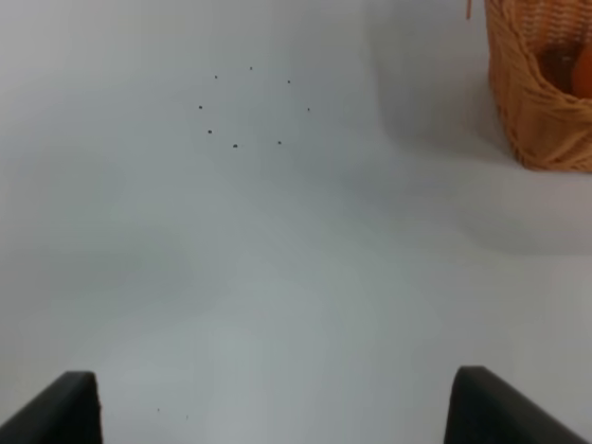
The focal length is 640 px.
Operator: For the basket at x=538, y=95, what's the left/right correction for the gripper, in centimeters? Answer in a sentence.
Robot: I need to move sideways to line up with the basket at x=538, y=95, and the move is 17.4 cm right.
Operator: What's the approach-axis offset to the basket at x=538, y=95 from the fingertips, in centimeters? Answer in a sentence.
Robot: Projected onto the approach axis, the distance from the fingertips to the basket at x=538, y=95 comes to 31.1 cm.
